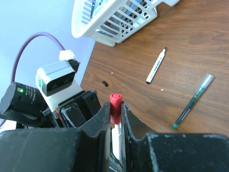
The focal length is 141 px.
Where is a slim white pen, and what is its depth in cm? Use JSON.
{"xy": [156, 65], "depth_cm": 39.1}
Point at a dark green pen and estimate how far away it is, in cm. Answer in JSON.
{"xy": [191, 102], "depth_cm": 30.4}
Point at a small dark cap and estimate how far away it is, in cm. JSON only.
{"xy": [105, 83], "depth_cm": 55.6}
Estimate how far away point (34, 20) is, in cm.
55.9
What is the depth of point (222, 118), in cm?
26.4
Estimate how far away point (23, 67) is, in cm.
58.8
